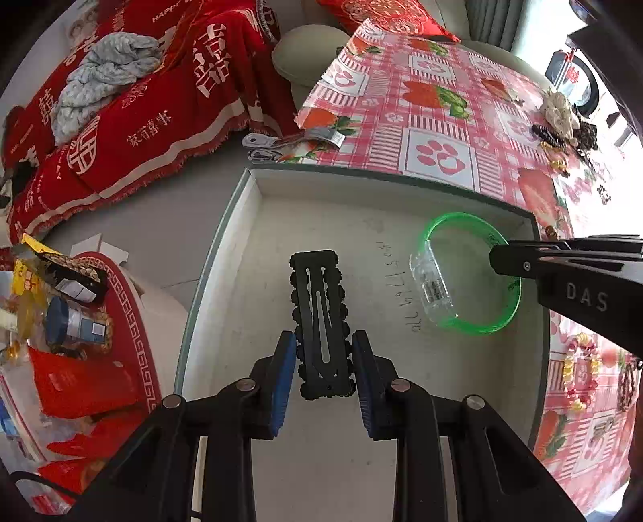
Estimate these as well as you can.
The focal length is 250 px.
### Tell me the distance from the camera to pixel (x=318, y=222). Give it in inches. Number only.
6.6

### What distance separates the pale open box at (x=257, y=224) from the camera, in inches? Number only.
6.8

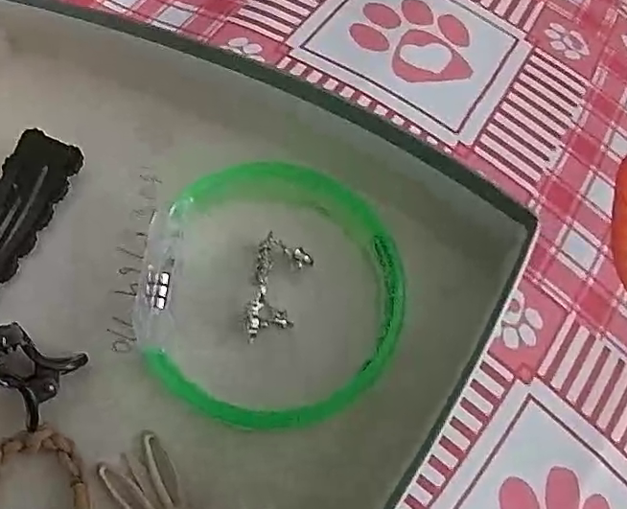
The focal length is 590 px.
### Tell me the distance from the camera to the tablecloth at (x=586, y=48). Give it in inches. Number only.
8.6

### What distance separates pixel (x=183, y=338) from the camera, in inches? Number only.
6.4

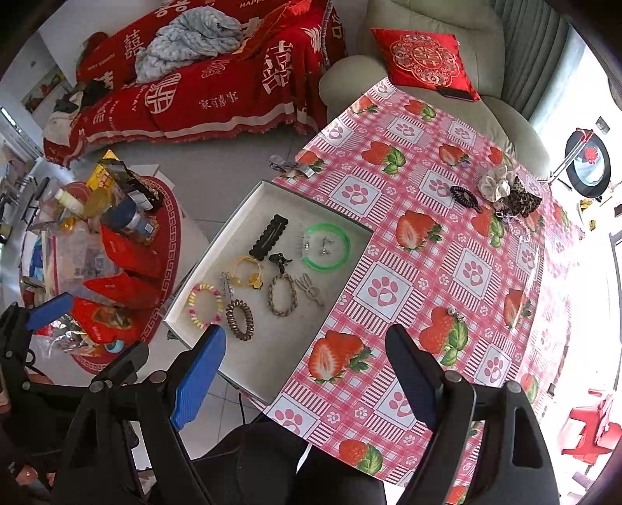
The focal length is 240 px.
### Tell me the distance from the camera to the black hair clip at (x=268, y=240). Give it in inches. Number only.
14.9

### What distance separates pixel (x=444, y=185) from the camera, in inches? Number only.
15.7

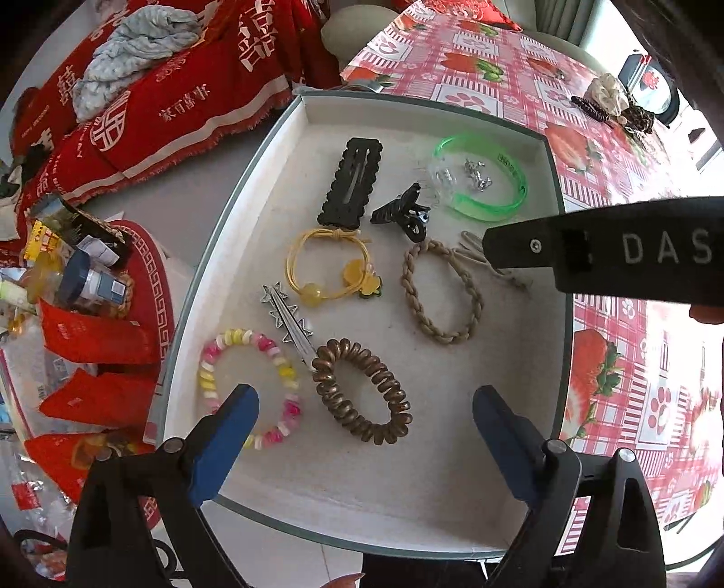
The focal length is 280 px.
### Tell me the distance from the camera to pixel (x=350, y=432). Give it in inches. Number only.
5.6

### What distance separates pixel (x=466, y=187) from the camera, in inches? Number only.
7.0

